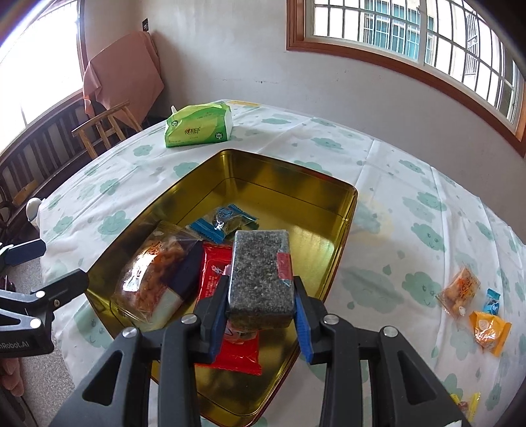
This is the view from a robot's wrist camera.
1. For the red packet to reach the gold tin located at <296, 199>, which depth direction relative to the camera is needed: farther or closer?
farther
2. Relative to where the grey speckled snack bar is in the frame, is the gold tin located at <296, 199> up or down?
up
3. Does the grey speckled snack bar measure wider than 0.7 inches? (yes/no)
yes
4. What vertical direction in the picture is the red packet from the gold tin located at <296, 199>, up or down?
down
5. is the grey speckled snack bar closer to the camera than the gold tin located at <296, 199> or farther? one word please
closer
